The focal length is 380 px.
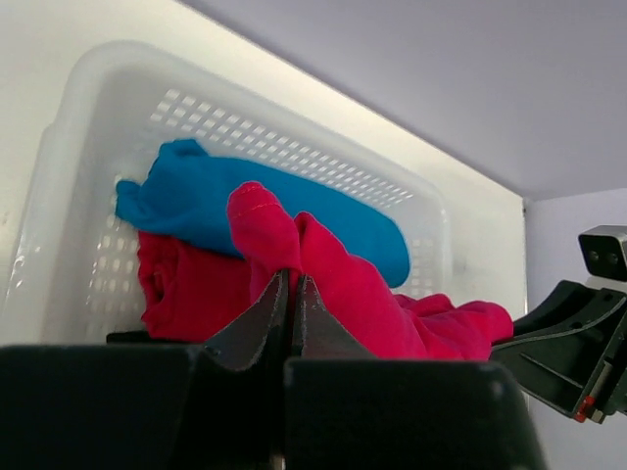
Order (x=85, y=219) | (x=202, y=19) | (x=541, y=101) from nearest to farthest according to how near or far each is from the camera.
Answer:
(x=85, y=219) → (x=202, y=19) → (x=541, y=101)

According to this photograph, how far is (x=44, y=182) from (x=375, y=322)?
17.0 centimetres

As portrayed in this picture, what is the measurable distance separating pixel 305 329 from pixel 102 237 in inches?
9.31

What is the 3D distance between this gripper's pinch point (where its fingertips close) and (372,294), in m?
0.041

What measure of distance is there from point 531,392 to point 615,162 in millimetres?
498

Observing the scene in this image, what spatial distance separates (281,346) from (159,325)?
19.1 cm

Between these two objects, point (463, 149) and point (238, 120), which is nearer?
point (238, 120)

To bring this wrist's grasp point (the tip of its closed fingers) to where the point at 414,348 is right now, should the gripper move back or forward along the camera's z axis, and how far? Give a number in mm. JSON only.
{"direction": "forward", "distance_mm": 35}

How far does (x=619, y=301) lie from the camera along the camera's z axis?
28.3cm

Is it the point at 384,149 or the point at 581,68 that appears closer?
the point at 581,68

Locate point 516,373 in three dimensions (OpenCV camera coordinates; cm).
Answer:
(15.6, 10.4, 29.0)

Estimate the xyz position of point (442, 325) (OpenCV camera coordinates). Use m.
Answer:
(0.088, 0.059, 0.258)

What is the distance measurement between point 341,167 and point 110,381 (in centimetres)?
31.0

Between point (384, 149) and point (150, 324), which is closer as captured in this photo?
point (150, 324)

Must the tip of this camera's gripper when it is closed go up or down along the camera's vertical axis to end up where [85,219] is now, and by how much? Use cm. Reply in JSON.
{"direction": "up", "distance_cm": 2.8}

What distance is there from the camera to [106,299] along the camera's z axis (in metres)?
0.278

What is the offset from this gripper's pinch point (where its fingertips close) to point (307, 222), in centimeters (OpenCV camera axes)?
(0.4, -2.4, 1.3)

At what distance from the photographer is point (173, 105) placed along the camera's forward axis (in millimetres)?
240

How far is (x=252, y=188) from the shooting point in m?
0.164

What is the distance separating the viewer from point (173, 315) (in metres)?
0.251

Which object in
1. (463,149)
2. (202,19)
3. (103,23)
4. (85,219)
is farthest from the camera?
(463,149)

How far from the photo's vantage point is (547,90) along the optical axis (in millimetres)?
418

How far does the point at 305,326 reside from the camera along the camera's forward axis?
0.092 meters

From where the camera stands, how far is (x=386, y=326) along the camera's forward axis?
172 millimetres

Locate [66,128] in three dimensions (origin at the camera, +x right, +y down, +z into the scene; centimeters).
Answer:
(-12.3, -5.5, 19.0)

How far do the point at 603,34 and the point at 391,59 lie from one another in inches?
7.13

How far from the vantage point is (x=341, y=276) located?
0.540 feet
